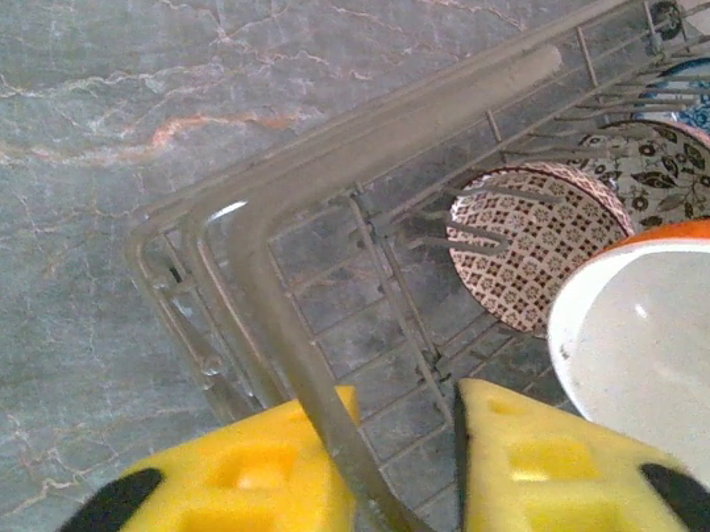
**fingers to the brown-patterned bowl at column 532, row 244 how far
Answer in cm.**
Approximately 24.3cm.

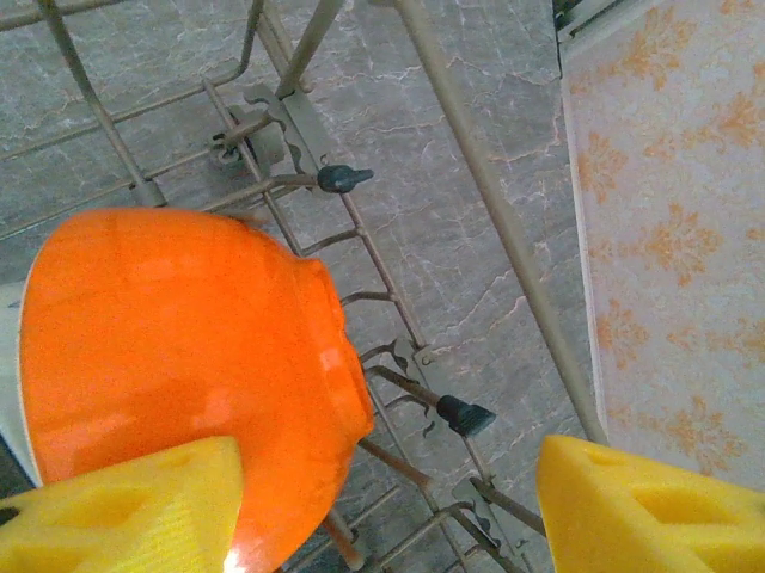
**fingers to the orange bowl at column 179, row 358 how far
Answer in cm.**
Approximately 4.6cm.

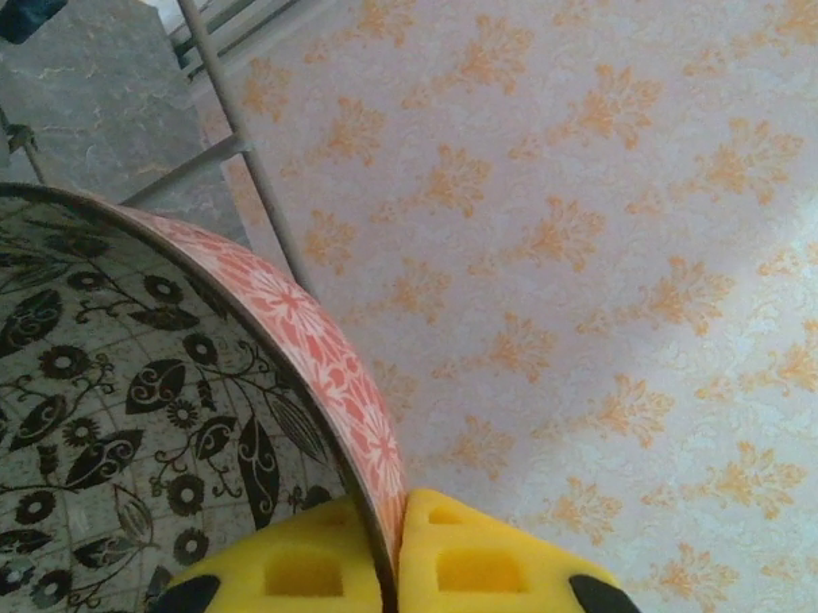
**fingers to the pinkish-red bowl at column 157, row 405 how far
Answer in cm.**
Approximately 7.2cm.

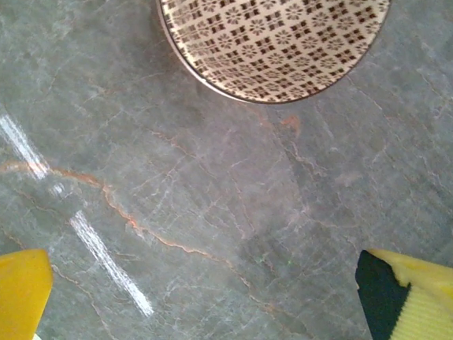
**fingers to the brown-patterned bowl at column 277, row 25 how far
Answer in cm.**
Approximately 16.2cm.

